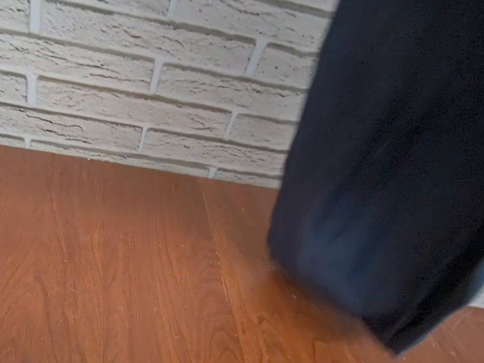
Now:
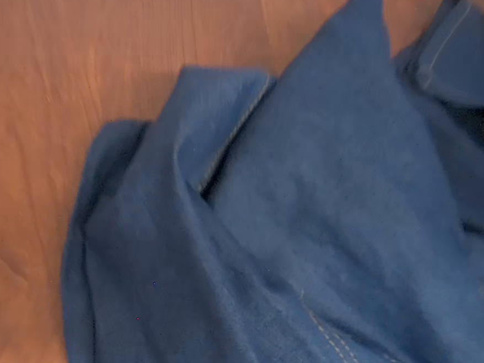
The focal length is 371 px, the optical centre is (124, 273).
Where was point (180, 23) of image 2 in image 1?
[155, 222]
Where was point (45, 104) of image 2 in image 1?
[63, 265]
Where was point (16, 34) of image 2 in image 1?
[45, 218]
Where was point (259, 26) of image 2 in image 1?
[206, 228]
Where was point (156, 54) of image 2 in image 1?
[139, 239]
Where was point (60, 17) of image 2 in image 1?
[75, 211]
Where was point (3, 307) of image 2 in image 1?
out of view
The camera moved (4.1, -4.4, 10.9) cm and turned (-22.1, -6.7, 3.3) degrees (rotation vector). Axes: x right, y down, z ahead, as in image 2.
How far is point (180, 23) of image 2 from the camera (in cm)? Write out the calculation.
Same point in image 1: (155, 222)
Lens distortion: small, but non-square pixels can throw off triangulation
Estimated depth: about 36.9 cm
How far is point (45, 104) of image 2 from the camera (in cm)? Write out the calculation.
Same point in image 1: (63, 265)
Lens distortion: small, but non-square pixels can throw off triangulation
Estimated depth: about 33.1 cm
